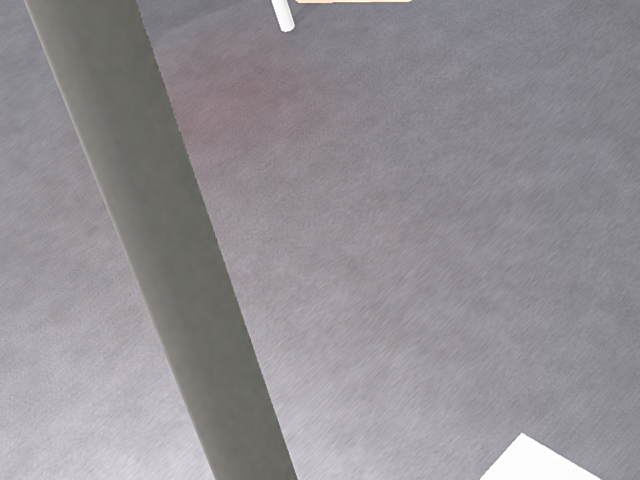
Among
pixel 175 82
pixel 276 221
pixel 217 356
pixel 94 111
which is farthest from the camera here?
pixel 175 82

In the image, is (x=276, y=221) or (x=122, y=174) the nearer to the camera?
(x=122, y=174)

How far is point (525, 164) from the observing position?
2172 millimetres

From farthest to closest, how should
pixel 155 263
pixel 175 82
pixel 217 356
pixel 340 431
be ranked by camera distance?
pixel 175 82 > pixel 340 431 > pixel 217 356 > pixel 155 263

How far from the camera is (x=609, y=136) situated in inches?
85.40

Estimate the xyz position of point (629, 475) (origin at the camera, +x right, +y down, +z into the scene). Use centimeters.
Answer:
(41.1, 31.2, 171.2)

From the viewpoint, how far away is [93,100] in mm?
560

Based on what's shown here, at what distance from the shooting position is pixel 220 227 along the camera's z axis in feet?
7.382

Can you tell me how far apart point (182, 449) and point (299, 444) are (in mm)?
182

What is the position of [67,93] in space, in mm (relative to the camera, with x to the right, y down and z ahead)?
(-110, -64, 563)

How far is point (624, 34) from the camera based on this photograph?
234.4 cm

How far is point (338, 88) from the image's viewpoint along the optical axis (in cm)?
244.0

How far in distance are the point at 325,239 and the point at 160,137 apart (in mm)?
1586

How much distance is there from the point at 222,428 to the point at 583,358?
4.108 ft

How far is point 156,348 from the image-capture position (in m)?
2.086

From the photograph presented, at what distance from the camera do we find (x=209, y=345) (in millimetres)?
653

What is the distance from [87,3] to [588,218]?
5.276 feet

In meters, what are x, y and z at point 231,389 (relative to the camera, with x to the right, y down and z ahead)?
(-0.046, 0.078, 0.675)

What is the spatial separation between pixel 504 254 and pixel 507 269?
3.3 centimetres

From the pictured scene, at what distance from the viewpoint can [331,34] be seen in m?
2.566

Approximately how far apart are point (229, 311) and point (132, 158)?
4.37 inches

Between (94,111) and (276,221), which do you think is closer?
(94,111)
